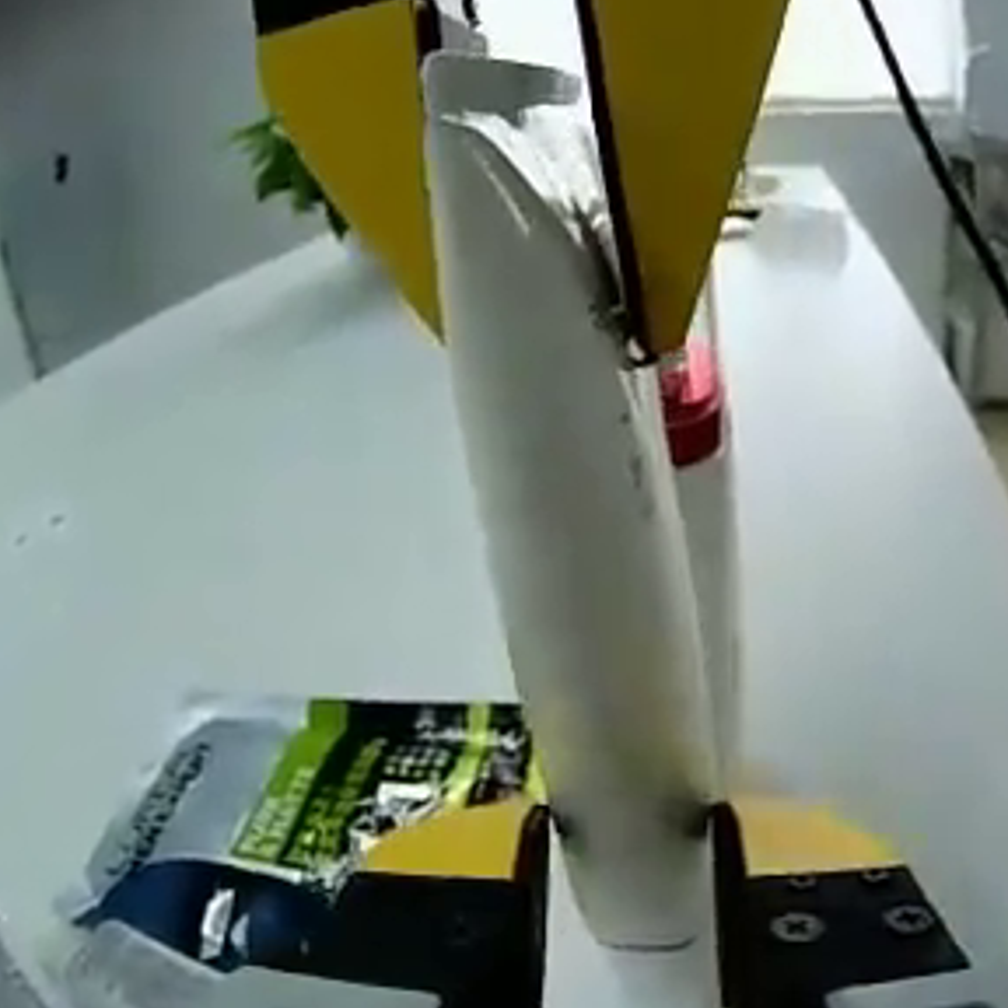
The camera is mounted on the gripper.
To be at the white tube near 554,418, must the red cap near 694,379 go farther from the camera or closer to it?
closer
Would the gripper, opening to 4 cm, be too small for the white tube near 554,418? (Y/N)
N
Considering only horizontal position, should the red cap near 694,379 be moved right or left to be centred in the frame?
left
